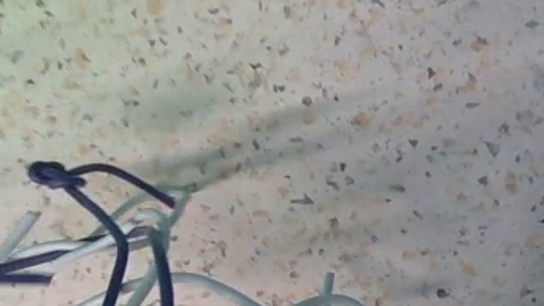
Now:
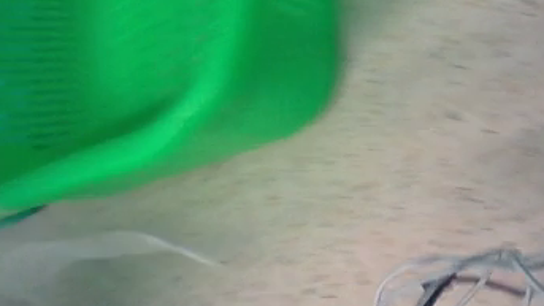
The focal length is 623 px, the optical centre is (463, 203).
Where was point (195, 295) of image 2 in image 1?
out of view
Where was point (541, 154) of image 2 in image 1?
[399, 0]
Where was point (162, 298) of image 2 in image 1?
out of view
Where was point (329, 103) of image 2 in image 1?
out of view
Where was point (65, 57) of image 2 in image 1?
out of view
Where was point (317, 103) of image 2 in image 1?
out of view
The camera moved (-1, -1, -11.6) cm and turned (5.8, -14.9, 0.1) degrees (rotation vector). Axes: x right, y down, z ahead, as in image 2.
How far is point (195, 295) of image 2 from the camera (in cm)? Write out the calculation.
Match in image 1: out of view, so can't triangulate
Estimated depth ≈ 33.7 cm
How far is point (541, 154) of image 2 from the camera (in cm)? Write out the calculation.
Match in image 1: (399, 0)
Lens distortion: small
Corrected for the turn = (399, 0) rotated by (-5.8, 14.9, -0.1) degrees = (561, 67)
Shift in y = 67 - 154 = -87 px
Pixels from centre = 67 - 203 = -136 px
Depth = (focal length * move down - pixels from centre * move ahead) / shift = (623 * (-1) - (-136) * (-11.6)) / (-87) = (-623 - 1577.6) / (-87) = -2200.6 / (-87) = 25.3 cm
